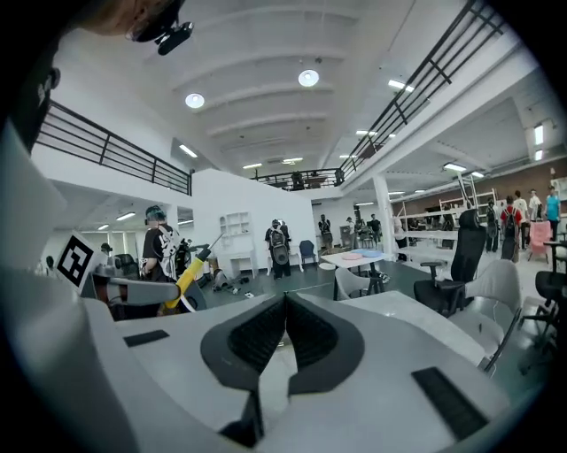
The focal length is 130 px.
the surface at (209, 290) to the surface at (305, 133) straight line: 7.8 m
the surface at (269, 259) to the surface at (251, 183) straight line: 2.4 m
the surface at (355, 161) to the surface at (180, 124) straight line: 6.8 m
